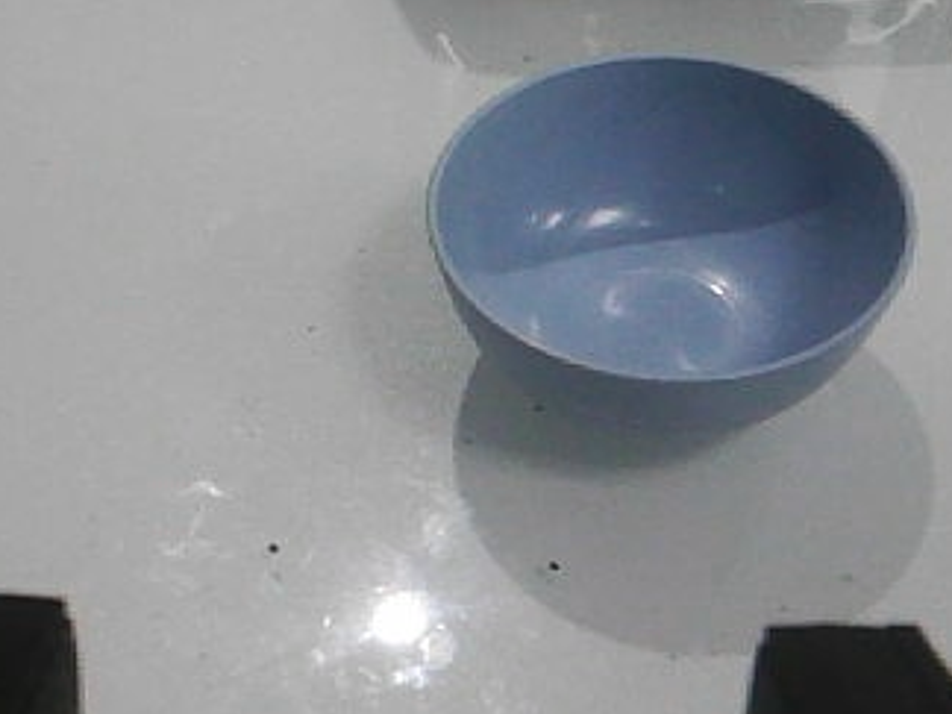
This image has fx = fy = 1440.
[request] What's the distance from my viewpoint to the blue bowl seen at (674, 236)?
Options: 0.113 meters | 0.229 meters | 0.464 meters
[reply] 0.464 meters
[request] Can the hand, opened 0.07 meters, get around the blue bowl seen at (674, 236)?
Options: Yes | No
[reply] No
